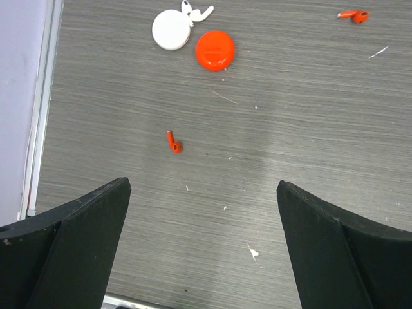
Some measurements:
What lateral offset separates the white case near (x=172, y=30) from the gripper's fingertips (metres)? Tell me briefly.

My estimate is 0.041 m to the left.

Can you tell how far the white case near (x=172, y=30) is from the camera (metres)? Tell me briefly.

Roughly 0.315 m.

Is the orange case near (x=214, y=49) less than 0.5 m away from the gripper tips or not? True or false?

true

